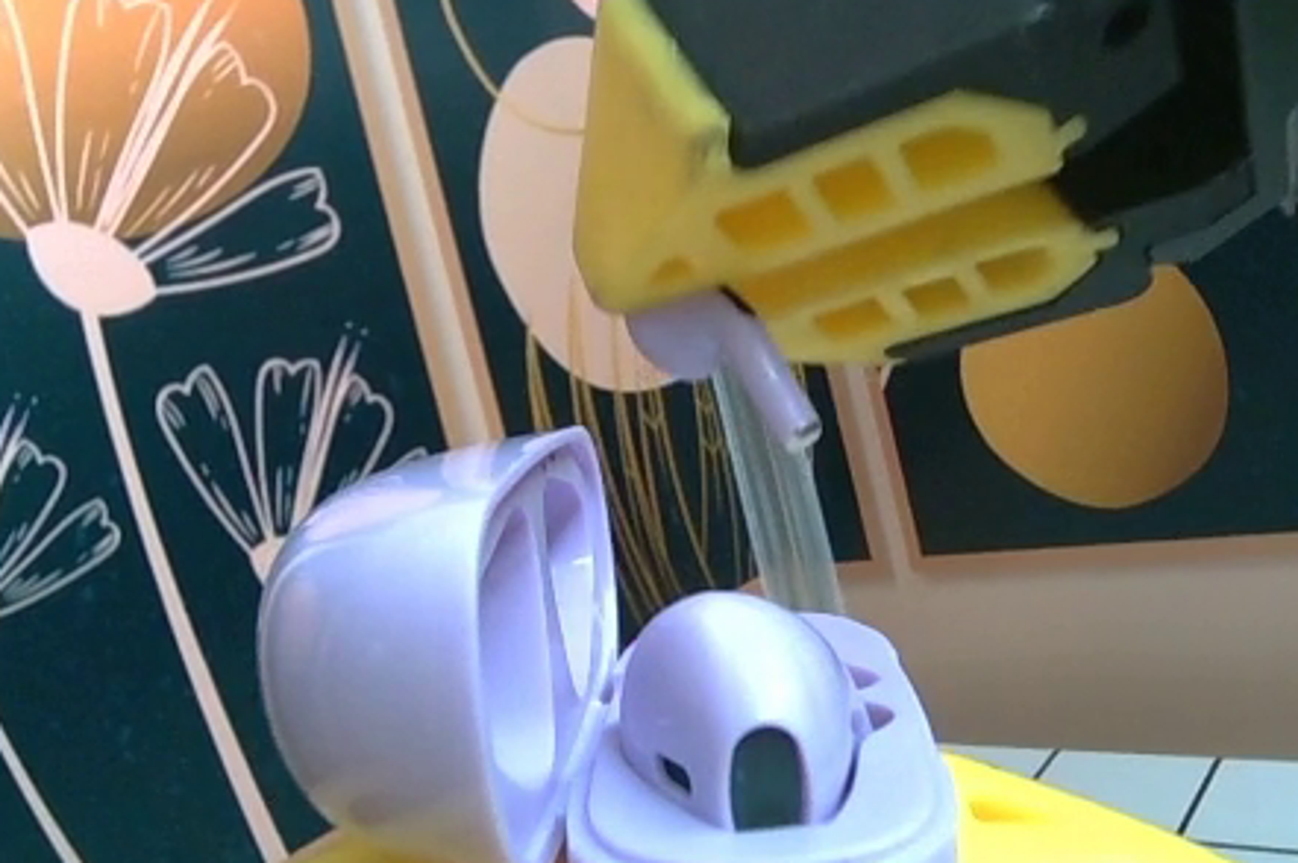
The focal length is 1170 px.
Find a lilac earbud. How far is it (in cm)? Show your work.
Position in the image: (744, 717)
Edges: (742, 594), (742, 829)
Size in the image = 829 - 594 = 235 px
Actual size ≈ 1.5 cm
Distance = focal length × actual size / size in the image = 1170 × 1.5 / 235 = 7.5 cm
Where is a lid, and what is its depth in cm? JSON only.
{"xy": [436, 626], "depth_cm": 6.9}
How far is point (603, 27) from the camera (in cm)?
14.1
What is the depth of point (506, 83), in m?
0.755
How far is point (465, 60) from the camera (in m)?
0.730
